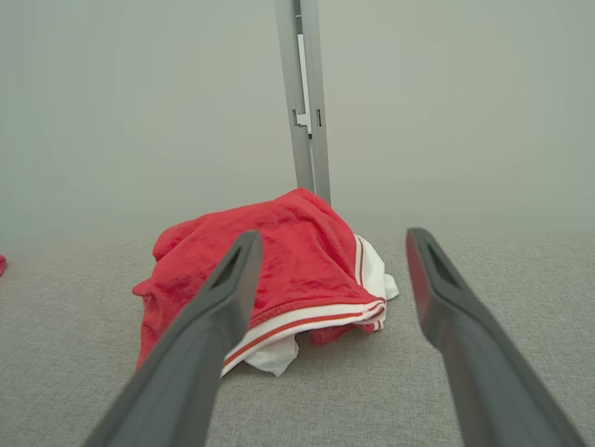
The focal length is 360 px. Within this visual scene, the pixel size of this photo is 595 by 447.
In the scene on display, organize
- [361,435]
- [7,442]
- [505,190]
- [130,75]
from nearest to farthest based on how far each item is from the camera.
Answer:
[361,435] < [7,442] < [505,190] < [130,75]

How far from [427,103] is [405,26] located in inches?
5.96

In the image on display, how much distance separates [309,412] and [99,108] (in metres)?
0.876

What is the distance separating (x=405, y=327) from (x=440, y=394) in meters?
0.067

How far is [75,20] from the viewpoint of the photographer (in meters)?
0.795

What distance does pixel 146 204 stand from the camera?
95.6 cm

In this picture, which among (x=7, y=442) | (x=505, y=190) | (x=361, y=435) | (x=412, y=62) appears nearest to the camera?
(x=361, y=435)

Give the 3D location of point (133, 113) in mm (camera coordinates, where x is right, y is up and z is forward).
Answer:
(-380, 257, 857)

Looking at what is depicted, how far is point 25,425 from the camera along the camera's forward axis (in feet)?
0.914

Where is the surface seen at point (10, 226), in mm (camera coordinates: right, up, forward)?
(-834, -7, 1088)

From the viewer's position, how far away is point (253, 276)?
10.1cm

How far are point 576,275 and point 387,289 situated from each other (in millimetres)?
202

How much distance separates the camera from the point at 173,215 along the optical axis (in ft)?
3.112

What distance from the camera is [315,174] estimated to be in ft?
2.675

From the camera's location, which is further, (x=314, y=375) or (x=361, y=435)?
(x=314, y=375)

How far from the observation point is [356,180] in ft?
2.617

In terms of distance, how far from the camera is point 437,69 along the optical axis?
67.1 centimetres

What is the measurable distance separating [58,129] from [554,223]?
46.60 inches

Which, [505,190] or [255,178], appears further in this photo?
[255,178]

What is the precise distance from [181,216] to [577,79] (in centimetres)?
90.6

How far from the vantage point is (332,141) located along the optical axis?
774mm

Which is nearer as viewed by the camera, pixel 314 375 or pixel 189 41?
pixel 314 375

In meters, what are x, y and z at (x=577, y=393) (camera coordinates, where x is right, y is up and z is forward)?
(0.194, -0.118, 0.237)
